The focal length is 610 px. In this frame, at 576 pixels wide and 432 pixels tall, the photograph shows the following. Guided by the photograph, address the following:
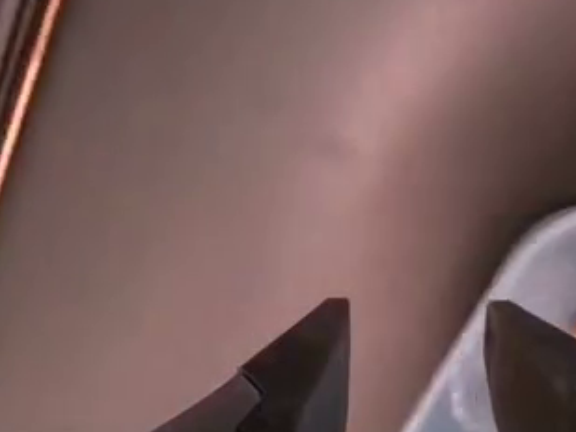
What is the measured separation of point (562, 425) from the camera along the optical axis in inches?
2.74

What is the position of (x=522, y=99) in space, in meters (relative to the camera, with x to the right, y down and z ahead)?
(0.094, -0.047, 0.232)

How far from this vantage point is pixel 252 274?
284 millimetres

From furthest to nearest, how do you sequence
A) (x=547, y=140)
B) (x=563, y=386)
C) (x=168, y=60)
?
(x=168, y=60) → (x=547, y=140) → (x=563, y=386)

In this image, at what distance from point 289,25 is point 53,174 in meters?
0.137

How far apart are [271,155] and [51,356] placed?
6.45 inches

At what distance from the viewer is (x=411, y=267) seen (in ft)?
0.854

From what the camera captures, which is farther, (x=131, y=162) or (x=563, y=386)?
(x=131, y=162)

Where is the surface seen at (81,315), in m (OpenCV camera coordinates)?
(-0.103, 0.050, 0.318)

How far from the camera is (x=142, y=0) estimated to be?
27.3 centimetres

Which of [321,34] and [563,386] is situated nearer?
[563,386]

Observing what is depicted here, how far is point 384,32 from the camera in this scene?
24.3cm

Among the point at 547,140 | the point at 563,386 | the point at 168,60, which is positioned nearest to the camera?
the point at 563,386

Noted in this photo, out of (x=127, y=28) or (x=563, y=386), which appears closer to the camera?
(x=563, y=386)

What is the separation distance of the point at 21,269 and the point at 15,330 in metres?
0.035

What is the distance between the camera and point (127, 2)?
10.84 inches

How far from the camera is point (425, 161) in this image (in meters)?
0.249

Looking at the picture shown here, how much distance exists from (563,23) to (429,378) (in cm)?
16.1

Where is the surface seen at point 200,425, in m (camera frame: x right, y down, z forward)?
(-0.009, 0.022, 0.064)

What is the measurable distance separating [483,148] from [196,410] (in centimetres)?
20.1

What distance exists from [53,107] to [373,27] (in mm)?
155

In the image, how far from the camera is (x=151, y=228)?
29.5 cm

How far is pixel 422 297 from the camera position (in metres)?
0.261
